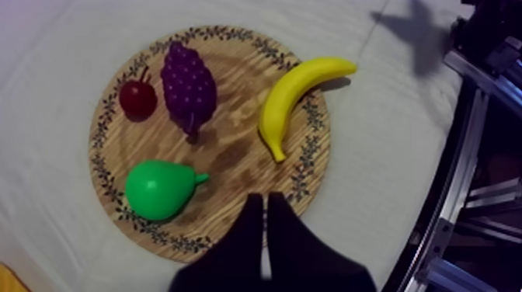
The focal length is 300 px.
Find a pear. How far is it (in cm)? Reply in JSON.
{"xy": [161, 182], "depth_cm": 31.7}
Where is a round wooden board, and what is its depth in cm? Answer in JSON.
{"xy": [247, 60], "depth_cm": 42.3}
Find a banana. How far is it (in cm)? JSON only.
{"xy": [321, 69], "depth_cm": 36.8}
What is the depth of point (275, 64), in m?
0.416
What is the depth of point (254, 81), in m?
0.413
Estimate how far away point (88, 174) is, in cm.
38.2
